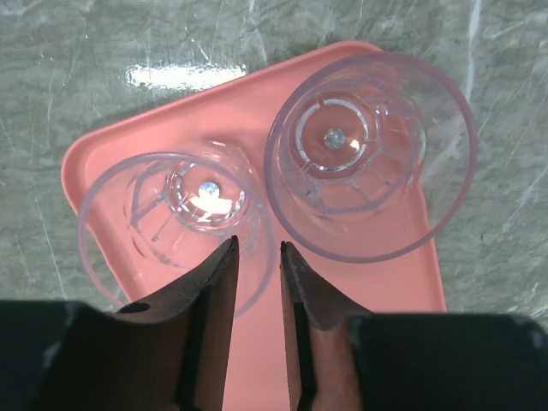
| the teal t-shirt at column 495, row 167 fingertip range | Teal t-shirt not visible. |
